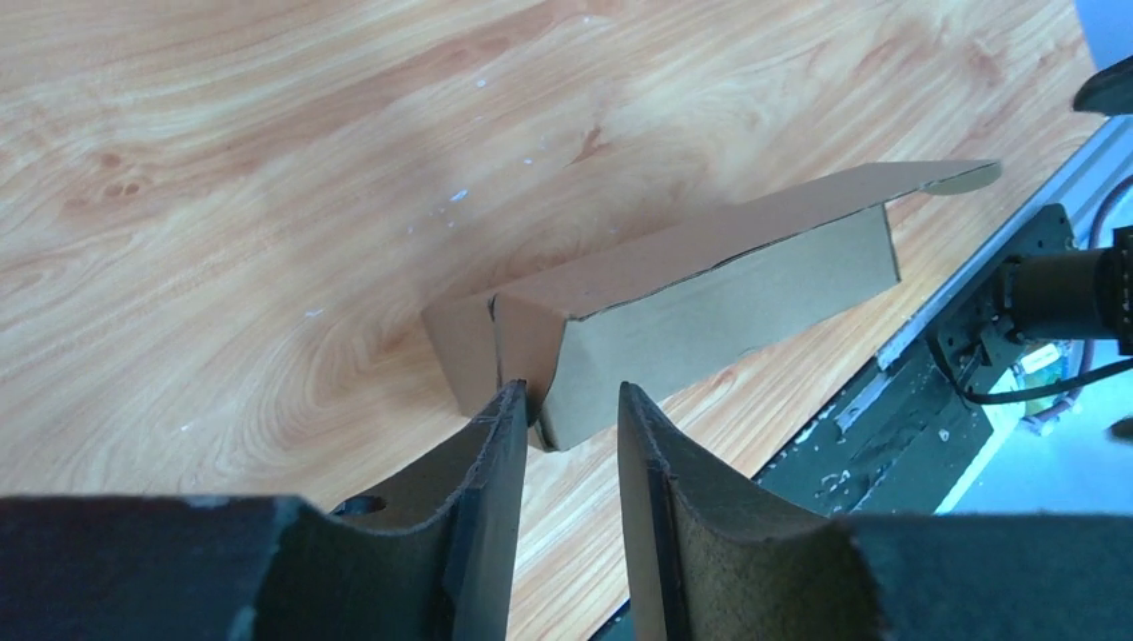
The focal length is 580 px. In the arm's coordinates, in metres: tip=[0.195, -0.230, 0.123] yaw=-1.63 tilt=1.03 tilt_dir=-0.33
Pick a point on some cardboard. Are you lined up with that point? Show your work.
Cardboard: at (655, 310)
Where the gripper would land, going straight down: (546, 391)
Error right in the image ~ 0.034 m
Error up in the image ~ 0.024 m
Image right, in the arm's axes = (cos(yaw), sin(yaw)) = (cos(-1.63), sin(-1.63)) = (-0.059, -0.998)
Image up, in the arm's axes = (-sin(yaw), cos(yaw)) = (0.998, -0.059)
Move = error right * image right + error up * image up = 0.034 * (-0.059, -0.998) + 0.024 * (0.998, -0.059) = (0.022, -0.035) m
New position = tip + move = (0.195, -0.230) + (0.022, -0.035) = (0.217, -0.265) m
Distance to move = sqrt(0.022**2 + (-0.035)**2) = 0.041 m
Lined up (within 0.02 m)? 0.041 >= 0.02, so no
